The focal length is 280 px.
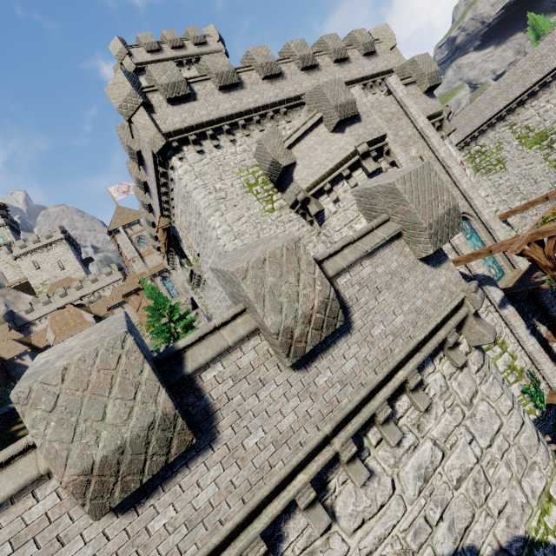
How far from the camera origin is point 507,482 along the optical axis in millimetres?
6141

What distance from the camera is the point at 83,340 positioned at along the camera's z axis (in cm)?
398

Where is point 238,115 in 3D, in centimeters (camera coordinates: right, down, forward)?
(-217, -891, 1528)

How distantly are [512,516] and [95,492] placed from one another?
810cm

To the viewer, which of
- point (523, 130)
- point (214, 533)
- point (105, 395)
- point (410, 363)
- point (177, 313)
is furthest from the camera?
point (523, 130)

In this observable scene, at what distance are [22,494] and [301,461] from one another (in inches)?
141

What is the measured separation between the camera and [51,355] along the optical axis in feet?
12.8

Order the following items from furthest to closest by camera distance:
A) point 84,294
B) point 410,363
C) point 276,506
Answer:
point 84,294 → point 410,363 → point 276,506

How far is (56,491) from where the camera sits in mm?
3422

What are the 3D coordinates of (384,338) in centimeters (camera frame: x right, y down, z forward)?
(211, 120, 551)

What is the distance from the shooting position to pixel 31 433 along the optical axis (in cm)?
311

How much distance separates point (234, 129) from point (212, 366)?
14.7 m

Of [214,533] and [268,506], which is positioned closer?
[214,533]

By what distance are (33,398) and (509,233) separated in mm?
19974

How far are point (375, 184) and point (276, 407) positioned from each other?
513 centimetres

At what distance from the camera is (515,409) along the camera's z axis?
22.2 ft

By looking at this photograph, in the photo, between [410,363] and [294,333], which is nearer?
[294,333]

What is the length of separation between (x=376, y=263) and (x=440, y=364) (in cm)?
286

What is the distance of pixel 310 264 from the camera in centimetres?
481

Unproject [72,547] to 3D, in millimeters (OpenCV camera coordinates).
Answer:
(-2465, 3237, 3336)

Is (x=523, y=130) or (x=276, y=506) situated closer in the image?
(x=276, y=506)

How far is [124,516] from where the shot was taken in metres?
3.56

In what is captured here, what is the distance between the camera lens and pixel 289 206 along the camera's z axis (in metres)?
15.0
